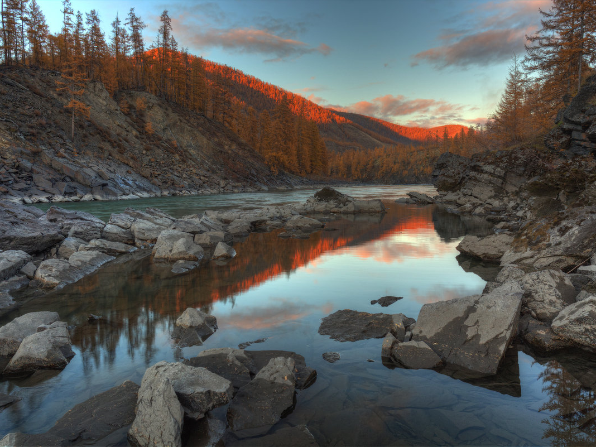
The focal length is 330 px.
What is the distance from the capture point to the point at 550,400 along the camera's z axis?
12.0ft

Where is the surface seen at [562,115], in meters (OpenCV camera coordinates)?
(17.17, -7.02, 20.95)

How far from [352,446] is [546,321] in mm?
4054

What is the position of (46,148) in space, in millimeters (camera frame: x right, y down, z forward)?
(-28162, -8375, 36681)

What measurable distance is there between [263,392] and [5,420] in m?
2.73

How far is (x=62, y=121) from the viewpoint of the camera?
43363 millimetres

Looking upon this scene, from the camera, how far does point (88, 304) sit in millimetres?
6878

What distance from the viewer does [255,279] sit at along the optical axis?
878 centimetres

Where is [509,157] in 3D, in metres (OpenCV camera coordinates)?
(16.76, -5.27, 25.67)

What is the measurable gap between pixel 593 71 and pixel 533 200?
18.2 metres

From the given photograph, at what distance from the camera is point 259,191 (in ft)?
186

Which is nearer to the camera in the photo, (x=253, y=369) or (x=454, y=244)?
(x=253, y=369)

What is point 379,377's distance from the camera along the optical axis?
13.6 ft

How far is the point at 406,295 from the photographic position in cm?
739

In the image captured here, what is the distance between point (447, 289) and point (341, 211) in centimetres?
1666

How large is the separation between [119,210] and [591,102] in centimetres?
3134

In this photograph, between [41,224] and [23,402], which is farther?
[41,224]

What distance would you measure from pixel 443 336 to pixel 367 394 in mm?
1577

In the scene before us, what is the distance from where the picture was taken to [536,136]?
100 ft

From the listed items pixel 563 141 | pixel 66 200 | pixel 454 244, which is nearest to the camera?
pixel 454 244

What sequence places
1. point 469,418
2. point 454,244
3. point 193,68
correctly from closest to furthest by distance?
point 469,418, point 454,244, point 193,68

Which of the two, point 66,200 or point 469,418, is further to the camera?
point 66,200

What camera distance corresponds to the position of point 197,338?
5.26 m
